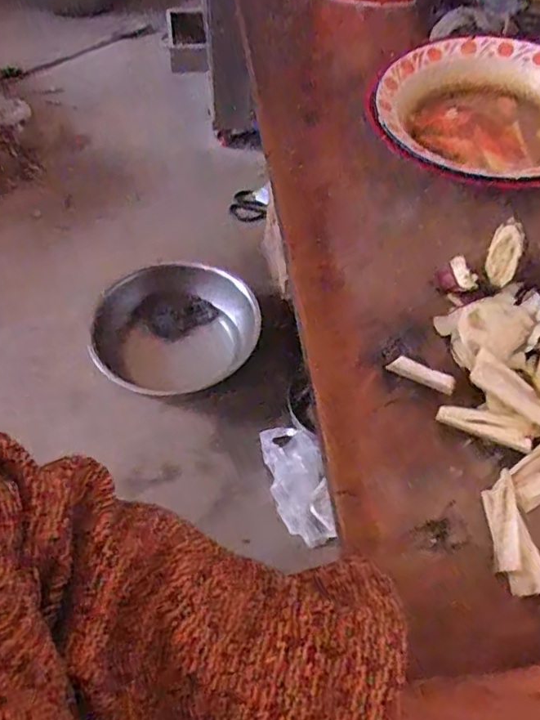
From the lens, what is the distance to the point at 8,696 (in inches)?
8.93

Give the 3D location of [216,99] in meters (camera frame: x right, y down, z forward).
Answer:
(-0.131, -0.629, 1.416)

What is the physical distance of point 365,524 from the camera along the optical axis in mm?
383

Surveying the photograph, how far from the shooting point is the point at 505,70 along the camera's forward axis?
597mm

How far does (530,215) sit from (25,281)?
3.991ft

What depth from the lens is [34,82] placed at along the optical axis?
155.1 centimetres

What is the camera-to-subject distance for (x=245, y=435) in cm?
109.0

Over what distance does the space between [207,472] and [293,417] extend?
194 millimetres

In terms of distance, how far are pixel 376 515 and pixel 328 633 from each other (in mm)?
113

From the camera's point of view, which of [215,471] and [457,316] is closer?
[457,316]

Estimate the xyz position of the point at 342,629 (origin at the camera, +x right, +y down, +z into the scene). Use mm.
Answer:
(35, 131, 285)

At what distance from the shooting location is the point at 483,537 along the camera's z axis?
0.36m

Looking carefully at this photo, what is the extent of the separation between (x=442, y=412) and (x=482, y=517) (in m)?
0.07

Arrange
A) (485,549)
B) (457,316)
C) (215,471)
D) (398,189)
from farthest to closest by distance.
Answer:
1. (215,471)
2. (398,189)
3. (457,316)
4. (485,549)

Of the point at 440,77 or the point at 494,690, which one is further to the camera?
the point at 440,77

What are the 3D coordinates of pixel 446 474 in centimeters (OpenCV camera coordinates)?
(11.7, 7.6, 39.5)

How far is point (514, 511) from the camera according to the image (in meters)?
0.37

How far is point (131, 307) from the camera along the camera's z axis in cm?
116.4

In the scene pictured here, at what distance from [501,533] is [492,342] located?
0.14 meters

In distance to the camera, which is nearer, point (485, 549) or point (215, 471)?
point (485, 549)

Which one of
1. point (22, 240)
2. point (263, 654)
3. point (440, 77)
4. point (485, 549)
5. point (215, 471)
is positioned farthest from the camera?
point (22, 240)

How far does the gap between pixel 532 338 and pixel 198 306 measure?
819 millimetres

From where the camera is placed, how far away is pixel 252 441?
3.567 feet
